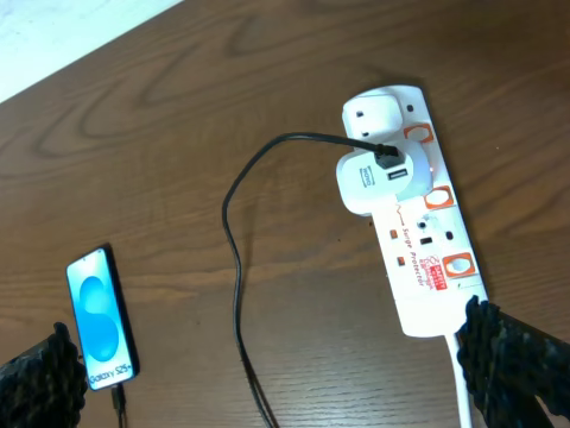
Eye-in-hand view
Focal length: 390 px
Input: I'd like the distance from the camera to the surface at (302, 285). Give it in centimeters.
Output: Approximately 36.7 centimeters
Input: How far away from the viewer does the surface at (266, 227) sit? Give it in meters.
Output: Approximately 0.387 meters
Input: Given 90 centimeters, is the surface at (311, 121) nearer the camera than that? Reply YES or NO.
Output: YES
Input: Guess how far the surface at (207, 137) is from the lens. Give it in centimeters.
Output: Approximately 42.6 centimeters
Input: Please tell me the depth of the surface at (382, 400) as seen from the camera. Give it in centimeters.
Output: Approximately 33.1 centimeters
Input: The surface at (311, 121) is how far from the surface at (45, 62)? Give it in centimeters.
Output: Approximately 40.6 centimeters
